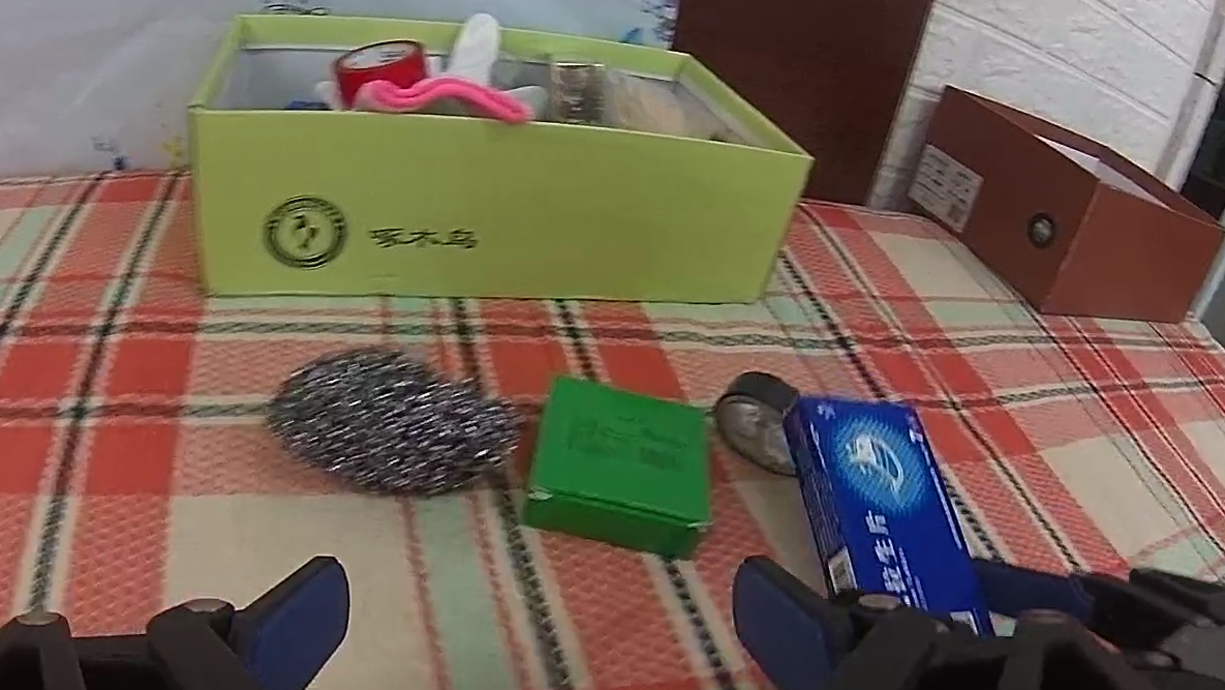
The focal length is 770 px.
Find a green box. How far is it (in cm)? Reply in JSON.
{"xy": [621, 467], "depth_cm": 25.8}
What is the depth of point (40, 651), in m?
0.078
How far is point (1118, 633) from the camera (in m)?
0.186
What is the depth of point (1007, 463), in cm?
34.0
